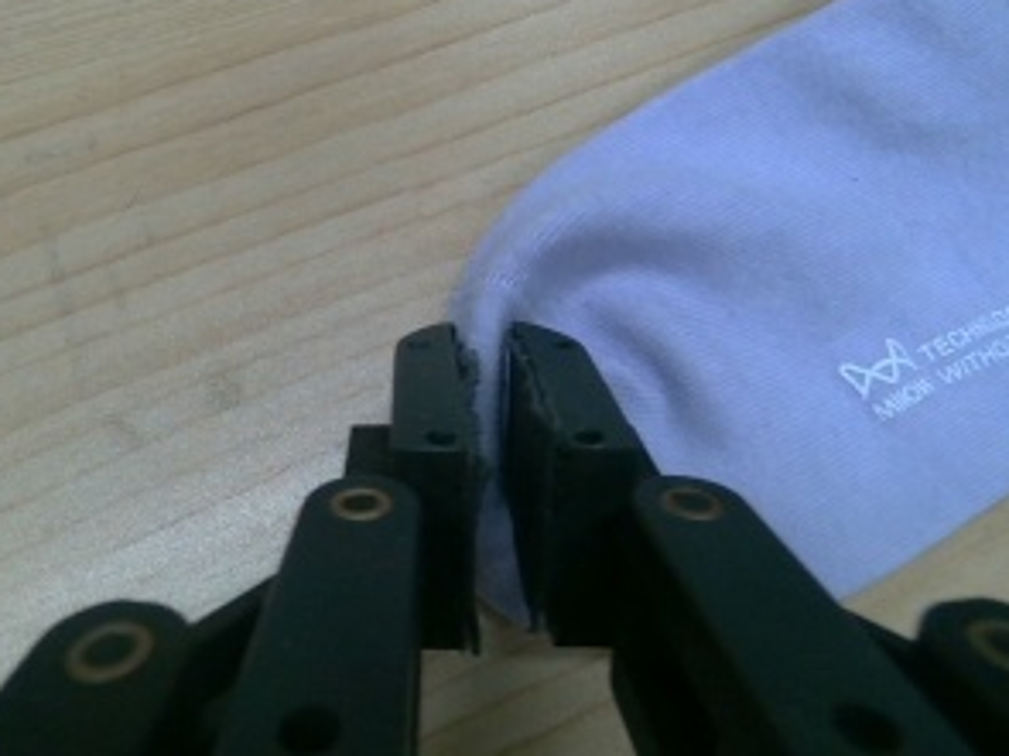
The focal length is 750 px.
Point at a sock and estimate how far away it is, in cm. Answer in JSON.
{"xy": [822, 251], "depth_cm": 10.3}
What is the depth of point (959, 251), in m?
0.107
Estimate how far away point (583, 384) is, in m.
0.083
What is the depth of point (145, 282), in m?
0.123
